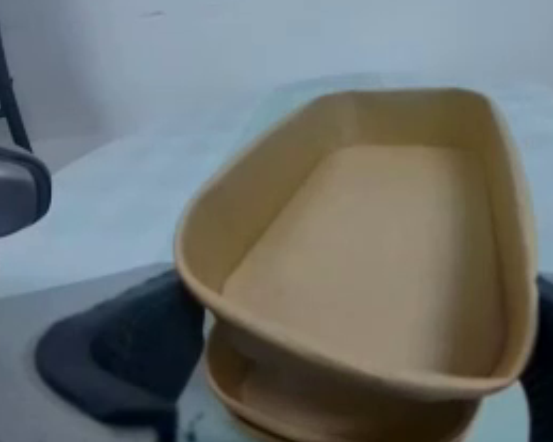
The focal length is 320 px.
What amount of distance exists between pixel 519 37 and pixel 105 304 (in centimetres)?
107.0

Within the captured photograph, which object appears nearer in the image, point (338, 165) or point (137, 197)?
point (338, 165)

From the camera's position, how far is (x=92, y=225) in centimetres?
38.1

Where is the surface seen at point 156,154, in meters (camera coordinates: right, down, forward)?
(-0.202, -0.101, 0.539)

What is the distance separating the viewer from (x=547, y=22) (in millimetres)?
607

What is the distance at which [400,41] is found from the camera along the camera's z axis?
0.72 meters

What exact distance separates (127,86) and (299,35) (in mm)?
541

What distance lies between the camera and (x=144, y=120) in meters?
0.96

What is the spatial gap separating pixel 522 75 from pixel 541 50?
10.6 centimetres

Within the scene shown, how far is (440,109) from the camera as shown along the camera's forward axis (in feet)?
0.42

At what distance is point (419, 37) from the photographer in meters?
0.71

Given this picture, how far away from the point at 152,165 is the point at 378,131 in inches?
17.05

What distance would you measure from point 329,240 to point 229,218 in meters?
0.04

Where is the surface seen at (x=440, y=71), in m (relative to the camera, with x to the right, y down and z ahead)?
(0.457, -0.403, 0.754)

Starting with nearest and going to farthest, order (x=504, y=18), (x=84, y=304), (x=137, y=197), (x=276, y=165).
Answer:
1. (x=84, y=304)
2. (x=276, y=165)
3. (x=137, y=197)
4. (x=504, y=18)

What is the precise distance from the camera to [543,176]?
28.1 cm

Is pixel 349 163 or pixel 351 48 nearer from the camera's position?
pixel 349 163

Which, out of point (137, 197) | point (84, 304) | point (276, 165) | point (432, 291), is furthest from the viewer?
point (137, 197)

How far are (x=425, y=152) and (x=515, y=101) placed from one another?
51.6 cm

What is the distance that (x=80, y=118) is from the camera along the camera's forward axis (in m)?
0.98

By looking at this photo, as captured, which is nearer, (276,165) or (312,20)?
(276,165)

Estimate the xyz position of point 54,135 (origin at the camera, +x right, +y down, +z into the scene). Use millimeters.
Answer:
(-775, -237, 1036)

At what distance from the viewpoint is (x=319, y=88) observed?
28.37 inches
